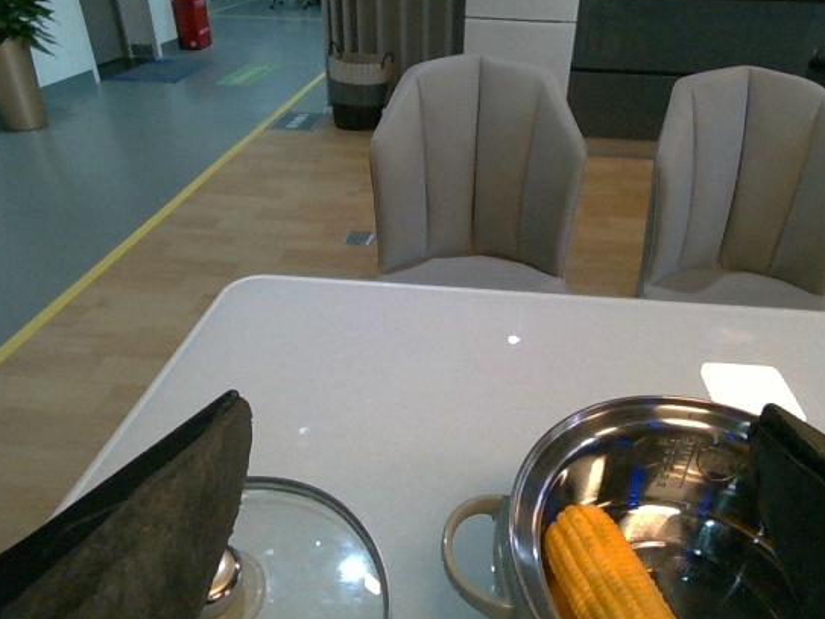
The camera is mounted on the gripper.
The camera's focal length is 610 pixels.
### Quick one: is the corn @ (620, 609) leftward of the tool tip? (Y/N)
N

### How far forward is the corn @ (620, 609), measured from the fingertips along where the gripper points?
11 centimeters

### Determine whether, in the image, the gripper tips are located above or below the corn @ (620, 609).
above

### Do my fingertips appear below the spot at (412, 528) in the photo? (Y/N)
N

